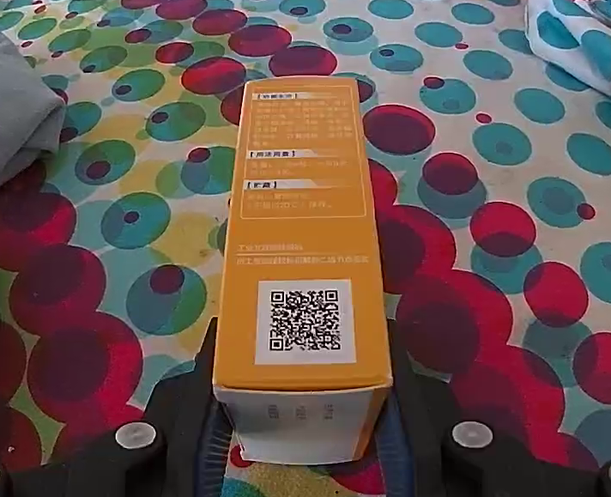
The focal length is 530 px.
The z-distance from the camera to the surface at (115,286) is 6.2 in.
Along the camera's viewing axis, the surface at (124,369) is 5.5 in out.
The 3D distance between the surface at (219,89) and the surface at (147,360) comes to 4.8 in.
